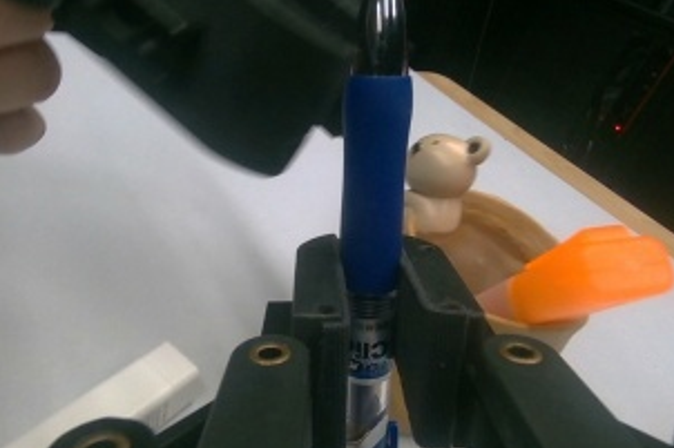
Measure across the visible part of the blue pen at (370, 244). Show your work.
True size ~ 1.1 cm
Edge pixels: (342, 244), (400, 246)
Size in pixels = sqrt((400 - 342)**2 + (246 - 244)**2) = 58 px
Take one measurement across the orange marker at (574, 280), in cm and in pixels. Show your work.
True size ~ 2.0 cm
Edge pixels: (563, 243), (585, 316)
Size in pixels = sqrt((585 - 563)**2 + (316 - 243)**2) = 76 px
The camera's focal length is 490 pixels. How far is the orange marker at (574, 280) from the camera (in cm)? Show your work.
Distance = focal length * true size / size in pixels = 490 * 2.0 / 76 = 12.9 cm
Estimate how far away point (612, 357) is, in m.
0.266
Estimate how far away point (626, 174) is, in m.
1.871
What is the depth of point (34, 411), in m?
0.168
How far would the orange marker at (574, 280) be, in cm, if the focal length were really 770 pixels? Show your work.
Distance = focal length * true size / size in pixels = 770 * 2.0 / 76 = 20.3 cm
